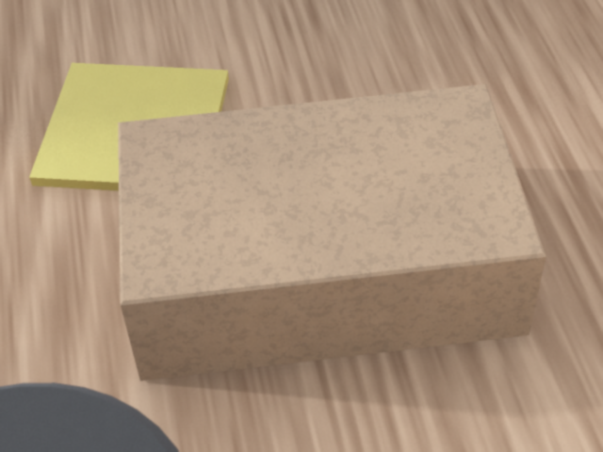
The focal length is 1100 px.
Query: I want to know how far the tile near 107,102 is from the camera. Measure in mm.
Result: 389
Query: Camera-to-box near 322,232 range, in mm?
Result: 301
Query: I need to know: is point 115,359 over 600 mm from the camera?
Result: no
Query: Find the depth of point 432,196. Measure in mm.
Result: 309
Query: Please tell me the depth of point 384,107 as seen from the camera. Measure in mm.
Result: 333
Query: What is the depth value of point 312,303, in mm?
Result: 297
